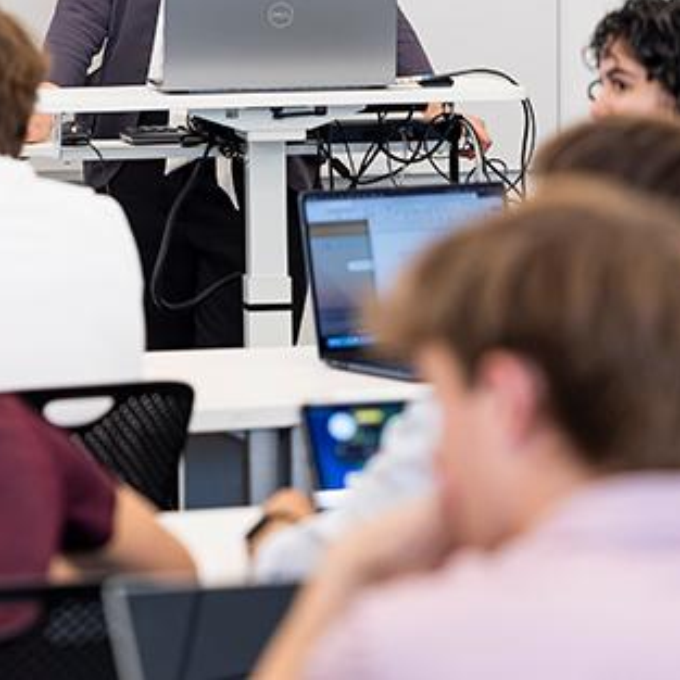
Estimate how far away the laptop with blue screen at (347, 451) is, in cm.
523.0
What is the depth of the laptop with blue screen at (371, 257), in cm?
576.3
